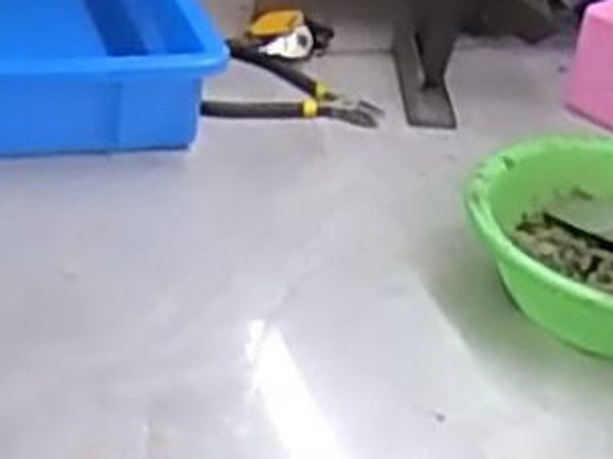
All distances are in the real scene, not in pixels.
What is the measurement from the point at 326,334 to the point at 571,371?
0.14 meters

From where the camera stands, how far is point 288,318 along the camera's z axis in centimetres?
72.6

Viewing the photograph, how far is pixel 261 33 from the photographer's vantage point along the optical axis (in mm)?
1036

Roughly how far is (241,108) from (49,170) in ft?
0.56

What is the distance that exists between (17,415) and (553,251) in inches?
13.31

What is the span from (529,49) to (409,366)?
47.8cm

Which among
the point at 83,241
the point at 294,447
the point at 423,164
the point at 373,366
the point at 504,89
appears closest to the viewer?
the point at 294,447

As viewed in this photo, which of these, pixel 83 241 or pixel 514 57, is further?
pixel 514 57

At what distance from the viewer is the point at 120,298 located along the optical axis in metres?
0.72

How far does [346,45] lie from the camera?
1057 mm

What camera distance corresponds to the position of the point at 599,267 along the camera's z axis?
75.0 centimetres

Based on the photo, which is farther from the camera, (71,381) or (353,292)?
(353,292)

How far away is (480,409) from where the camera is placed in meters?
0.68

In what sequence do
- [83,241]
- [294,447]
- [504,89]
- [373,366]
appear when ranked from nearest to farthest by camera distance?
[294,447], [373,366], [83,241], [504,89]

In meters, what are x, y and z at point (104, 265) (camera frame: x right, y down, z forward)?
(-0.123, 0.022, 0.751)

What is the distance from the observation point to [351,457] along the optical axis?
0.62m

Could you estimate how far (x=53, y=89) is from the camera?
2.648 ft

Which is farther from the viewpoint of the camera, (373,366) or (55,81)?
(55,81)

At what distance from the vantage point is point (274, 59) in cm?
102.7

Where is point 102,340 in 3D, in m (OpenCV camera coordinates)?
(-0.115, 0.063, 0.693)

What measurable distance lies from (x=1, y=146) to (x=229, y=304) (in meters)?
0.23

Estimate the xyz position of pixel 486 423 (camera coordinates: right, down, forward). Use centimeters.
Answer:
(9.6, 10.3, 66.4)

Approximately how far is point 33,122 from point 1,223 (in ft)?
0.28
